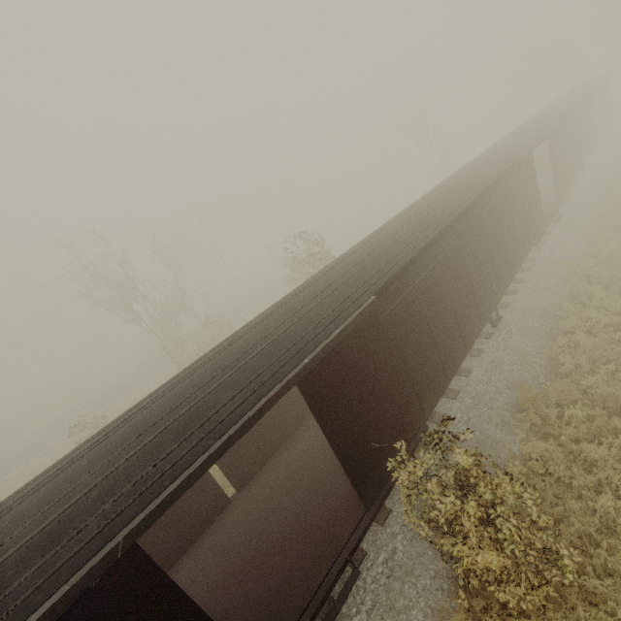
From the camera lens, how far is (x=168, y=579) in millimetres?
3770

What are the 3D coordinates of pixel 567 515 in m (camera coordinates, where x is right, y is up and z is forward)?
(5.24, -4.19, 6.34)

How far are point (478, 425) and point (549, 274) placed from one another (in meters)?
8.80

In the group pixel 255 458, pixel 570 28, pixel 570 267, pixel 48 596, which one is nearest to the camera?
pixel 48 596

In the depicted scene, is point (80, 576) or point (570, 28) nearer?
point (80, 576)

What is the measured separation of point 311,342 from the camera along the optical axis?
550 cm

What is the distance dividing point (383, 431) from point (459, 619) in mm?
3243

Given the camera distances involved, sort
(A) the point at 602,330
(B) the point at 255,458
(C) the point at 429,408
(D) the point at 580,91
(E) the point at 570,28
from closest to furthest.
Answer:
(C) the point at 429,408, (B) the point at 255,458, (A) the point at 602,330, (D) the point at 580,91, (E) the point at 570,28

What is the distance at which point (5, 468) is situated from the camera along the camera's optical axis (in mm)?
21172

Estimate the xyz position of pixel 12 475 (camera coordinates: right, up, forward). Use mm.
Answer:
(-19084, -10581, 19859)

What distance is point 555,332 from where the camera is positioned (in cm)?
1038

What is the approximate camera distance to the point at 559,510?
6293 mm

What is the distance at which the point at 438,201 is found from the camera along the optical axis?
10.5 metres

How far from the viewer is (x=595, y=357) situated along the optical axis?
8.70 m

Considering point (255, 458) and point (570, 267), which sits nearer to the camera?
point (255, 458)

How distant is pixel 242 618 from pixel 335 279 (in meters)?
6.69

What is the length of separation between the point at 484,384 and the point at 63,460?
10.4m

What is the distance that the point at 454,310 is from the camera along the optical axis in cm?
854

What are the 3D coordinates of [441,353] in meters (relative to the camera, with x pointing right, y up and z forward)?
(3.41, -1.13, 8.11)

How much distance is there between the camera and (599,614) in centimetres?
491

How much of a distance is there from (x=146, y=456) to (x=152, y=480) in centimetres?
54

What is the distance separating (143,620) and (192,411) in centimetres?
236

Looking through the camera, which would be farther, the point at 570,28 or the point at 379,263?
the point at 570,28
